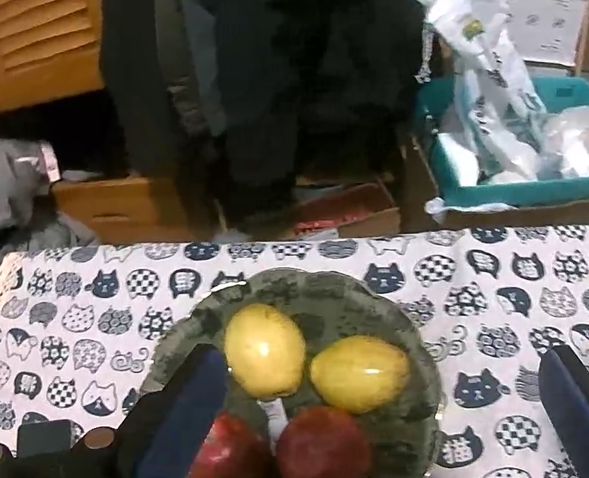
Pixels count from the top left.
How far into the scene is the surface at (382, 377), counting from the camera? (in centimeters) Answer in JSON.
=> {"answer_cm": 29.9}
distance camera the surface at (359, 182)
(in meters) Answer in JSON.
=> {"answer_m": 0.849}
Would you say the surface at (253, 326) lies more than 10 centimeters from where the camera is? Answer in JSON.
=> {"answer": true}
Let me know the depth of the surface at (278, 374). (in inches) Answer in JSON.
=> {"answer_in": 13.2}
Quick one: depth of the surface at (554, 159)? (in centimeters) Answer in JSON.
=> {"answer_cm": 54.1}
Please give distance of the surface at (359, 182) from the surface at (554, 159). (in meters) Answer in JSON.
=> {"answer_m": 0.394}
